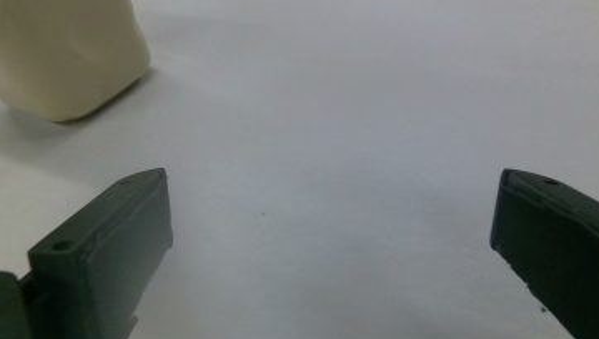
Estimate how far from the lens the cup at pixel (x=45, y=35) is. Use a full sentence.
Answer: The camera is separated from the cup at pixel (x=45, y=35) by 17.5 cm.
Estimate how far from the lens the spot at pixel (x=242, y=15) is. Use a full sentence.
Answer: The camera is separated from the spot at pixel (x=242, y=15) by 30.3 cm.
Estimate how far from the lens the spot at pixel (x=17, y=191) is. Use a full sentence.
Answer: The camera is separated from the spot at pixel (x=17, y=191) by 17.8 cm.
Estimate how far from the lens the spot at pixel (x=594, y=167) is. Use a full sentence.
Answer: The camera is separated from the spot at pixel (x=594, y=167) by 16.2 cm.
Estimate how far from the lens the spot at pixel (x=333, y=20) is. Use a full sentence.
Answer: The camera is separated from the spot at pixel (x=333, y=20) by 28.6 cm.
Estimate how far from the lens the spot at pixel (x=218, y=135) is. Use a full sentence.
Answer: The camera is separated from the spot at pixel (x=218, y=135) by 19.7 cm.
